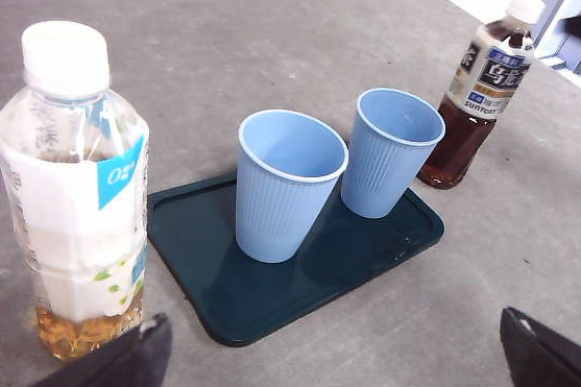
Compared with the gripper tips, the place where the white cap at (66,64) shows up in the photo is higher.
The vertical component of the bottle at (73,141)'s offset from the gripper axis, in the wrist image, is 28 millimetres up.
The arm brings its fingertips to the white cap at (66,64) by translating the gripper 105 millimetres to the left, 60 millimetres up and 85 millimetres forward.
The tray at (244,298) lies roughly 260 millimetres from the fingertips.
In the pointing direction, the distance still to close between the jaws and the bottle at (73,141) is 92 millimetres.
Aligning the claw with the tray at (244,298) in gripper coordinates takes 73 millimetres to the left and 123 millimetres down.
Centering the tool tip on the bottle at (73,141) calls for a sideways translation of 111 millimetres to the left.
